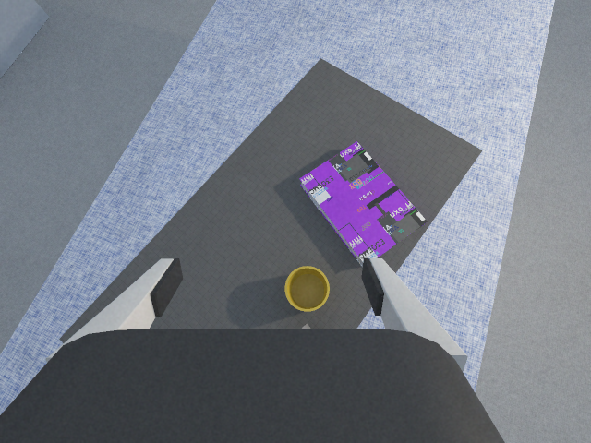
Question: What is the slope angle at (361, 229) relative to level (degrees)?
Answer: 0

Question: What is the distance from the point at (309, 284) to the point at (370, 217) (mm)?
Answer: 142

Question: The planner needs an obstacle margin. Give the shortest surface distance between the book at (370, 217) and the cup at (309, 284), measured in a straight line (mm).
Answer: 60

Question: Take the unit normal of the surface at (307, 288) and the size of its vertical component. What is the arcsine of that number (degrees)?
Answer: 90

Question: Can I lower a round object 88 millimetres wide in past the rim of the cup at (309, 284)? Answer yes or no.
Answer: no

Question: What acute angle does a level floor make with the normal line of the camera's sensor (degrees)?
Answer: 73

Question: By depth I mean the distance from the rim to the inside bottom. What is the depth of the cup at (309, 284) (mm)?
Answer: 46

